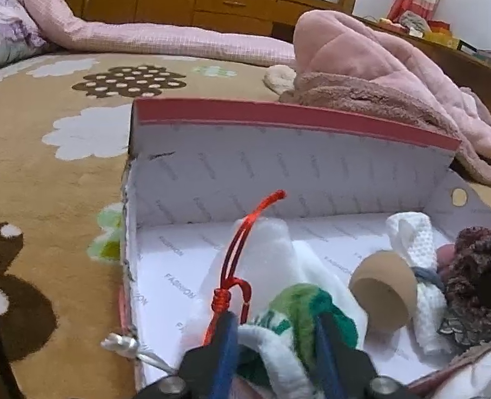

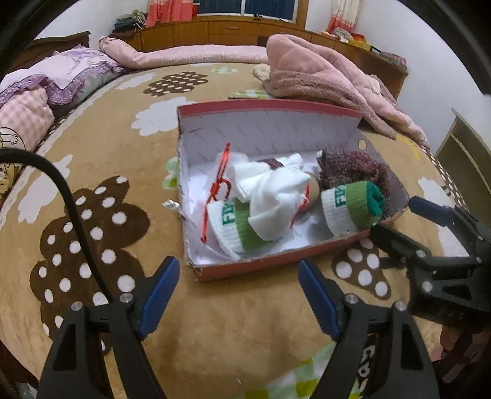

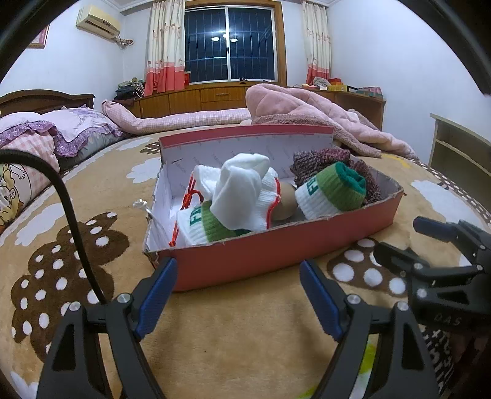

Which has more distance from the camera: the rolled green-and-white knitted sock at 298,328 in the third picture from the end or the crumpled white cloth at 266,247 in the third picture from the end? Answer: crumpled white cloth
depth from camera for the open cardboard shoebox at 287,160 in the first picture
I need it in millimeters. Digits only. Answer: 231
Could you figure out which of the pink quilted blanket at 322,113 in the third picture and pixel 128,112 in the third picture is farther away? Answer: pixel 128,112 in the third picture
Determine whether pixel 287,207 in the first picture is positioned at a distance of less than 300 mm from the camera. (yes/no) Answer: yes
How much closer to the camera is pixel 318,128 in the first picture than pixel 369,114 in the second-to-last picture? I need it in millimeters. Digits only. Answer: 114
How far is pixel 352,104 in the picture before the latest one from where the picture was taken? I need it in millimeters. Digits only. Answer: 320
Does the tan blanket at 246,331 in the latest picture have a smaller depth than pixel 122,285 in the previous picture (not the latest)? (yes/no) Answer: yes
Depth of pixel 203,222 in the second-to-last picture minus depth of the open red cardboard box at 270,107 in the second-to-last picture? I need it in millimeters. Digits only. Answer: -32
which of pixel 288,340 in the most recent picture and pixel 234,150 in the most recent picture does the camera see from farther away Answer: pixel 234,150 in the most recent picture
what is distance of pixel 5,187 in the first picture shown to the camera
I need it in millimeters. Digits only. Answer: 252
